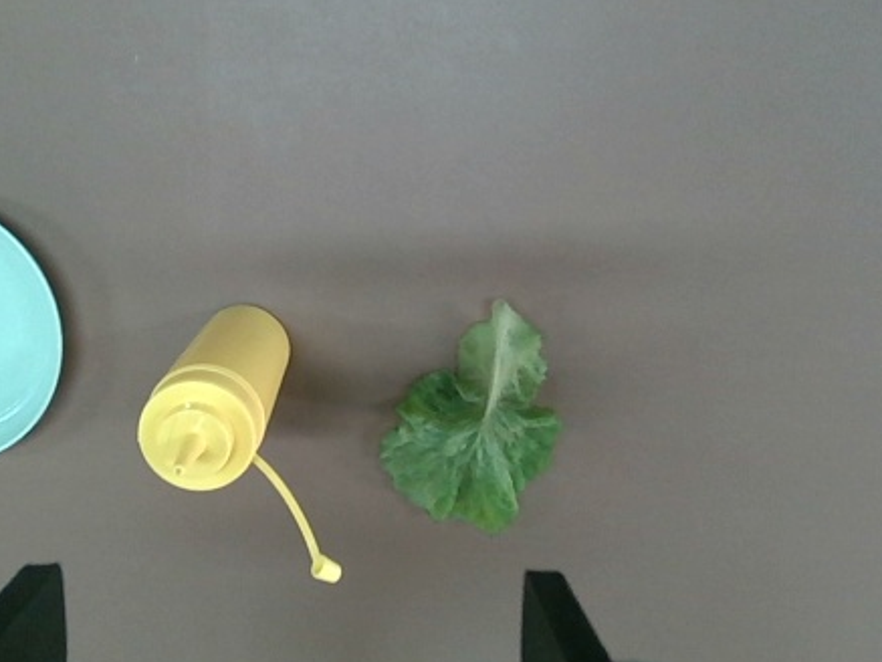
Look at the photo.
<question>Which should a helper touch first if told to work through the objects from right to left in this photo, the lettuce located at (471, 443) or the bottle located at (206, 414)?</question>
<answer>the lettuce</answer>
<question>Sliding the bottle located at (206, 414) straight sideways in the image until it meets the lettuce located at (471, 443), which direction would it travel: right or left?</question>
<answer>right</answer>
